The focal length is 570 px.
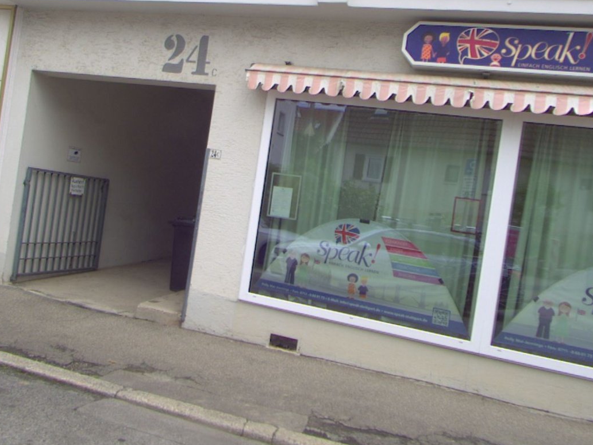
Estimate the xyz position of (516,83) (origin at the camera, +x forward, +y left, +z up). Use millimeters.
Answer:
(5194, -1951, 1197)

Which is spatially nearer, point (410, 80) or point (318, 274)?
point (410, 80)

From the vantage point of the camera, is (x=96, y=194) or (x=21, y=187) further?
(x=96, y=194)

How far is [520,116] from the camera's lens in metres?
5.31

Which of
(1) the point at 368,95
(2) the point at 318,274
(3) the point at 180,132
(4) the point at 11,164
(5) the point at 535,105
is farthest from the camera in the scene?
(3) the point at 180,132

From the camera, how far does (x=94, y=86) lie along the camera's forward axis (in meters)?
7.96

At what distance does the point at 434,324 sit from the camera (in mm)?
5515

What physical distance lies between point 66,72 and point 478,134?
473 centimetres

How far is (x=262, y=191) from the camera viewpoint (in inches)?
234

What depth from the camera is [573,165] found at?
210 inches

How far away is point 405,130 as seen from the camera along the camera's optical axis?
5.69 m

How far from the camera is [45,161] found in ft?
23.7

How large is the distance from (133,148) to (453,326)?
601 cm

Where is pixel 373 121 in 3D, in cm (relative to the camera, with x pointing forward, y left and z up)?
(576, -76, 98)

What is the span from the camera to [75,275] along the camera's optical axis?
8.07 metres

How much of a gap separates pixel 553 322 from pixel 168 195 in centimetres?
728

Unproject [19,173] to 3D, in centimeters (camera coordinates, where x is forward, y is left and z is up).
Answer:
(682, 347, 59)

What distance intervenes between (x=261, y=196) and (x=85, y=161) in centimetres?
349

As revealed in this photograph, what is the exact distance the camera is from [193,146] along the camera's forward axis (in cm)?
1129

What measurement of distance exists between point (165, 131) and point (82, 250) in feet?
9.36

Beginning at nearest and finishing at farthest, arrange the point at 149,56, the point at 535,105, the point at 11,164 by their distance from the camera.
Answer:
the point at 535,105 < the point at 149,56 < the point at 11,164

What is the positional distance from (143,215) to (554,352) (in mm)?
6923

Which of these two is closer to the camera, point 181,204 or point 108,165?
point 108,165
